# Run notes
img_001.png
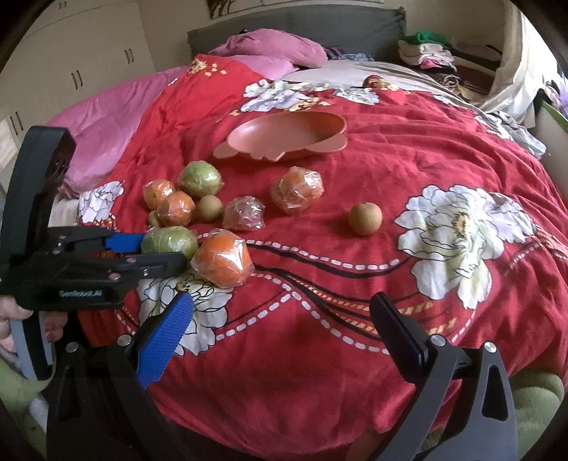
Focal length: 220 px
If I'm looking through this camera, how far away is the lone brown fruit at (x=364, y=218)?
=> 5.9 in.
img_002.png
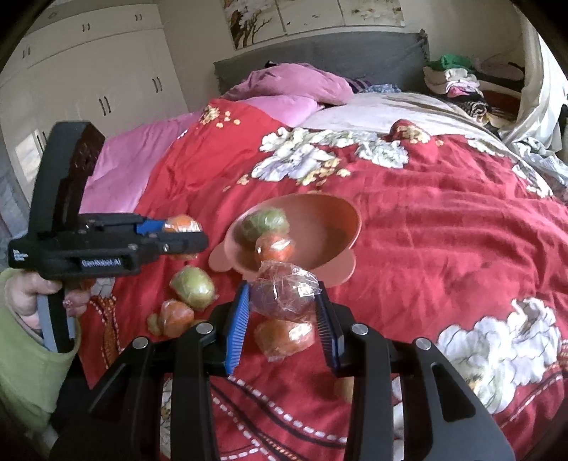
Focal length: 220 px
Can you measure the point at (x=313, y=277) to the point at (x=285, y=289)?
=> 0.7 in.
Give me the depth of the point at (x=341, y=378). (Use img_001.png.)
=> 4.1 in.
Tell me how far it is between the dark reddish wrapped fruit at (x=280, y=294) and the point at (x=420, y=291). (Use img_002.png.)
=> 4.9 in.
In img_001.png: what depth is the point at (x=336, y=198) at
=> 7.4 in.
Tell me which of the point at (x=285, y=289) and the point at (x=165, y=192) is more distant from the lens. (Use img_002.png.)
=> The point at (x=165, y=192).
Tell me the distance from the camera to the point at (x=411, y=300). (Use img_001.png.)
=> 4.5 in.
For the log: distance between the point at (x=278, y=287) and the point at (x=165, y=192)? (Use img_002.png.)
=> 16.1 in.
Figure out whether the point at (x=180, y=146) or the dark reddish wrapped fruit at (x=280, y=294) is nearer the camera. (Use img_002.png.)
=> The dark reddish wrapped fruit at (x=280, y=294).
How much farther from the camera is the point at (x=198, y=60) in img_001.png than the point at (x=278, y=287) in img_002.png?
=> 13.0 in.
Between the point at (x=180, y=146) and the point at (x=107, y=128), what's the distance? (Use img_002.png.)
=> 81.8 in.
